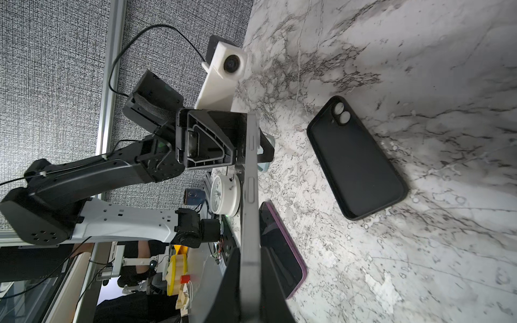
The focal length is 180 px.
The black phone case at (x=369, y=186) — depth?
Approx. 21.0 cm.
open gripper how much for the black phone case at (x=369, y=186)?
Approx. 7.3 cm.
